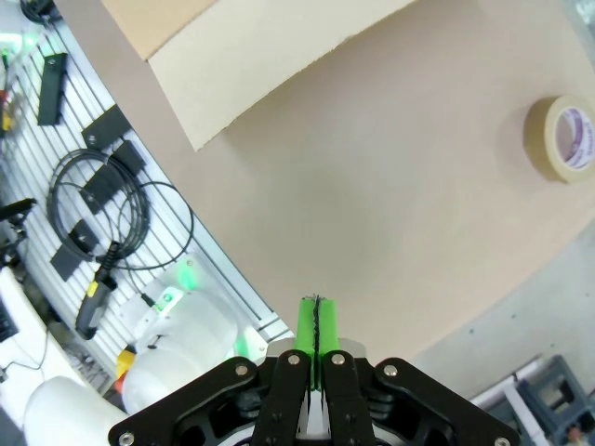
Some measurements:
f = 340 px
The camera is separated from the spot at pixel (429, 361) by 1300 mm.
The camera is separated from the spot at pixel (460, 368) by 1303 mm.
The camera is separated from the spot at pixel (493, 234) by 394 mm.
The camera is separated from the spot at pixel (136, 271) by 594 mm.
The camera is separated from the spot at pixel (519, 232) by 390 mm.
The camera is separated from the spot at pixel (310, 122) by 373 mm.
